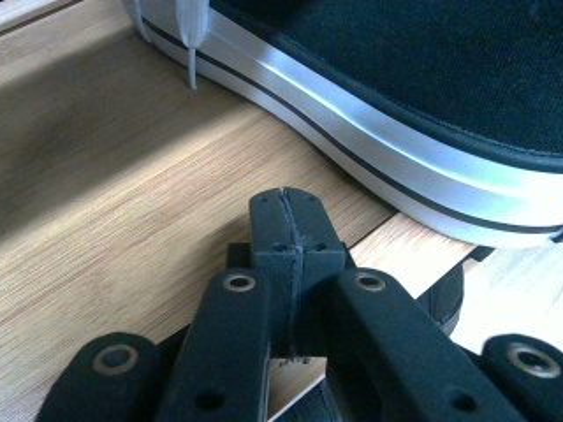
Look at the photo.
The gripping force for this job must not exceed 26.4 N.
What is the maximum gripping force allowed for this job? The maximum gripping force allowed is 26.4 N.
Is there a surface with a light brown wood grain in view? Yes, there is.
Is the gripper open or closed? The gripper is closed, with its fingertips touching.
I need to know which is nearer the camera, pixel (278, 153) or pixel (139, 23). pixel (278, 153)
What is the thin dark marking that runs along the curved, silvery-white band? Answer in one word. Stripe
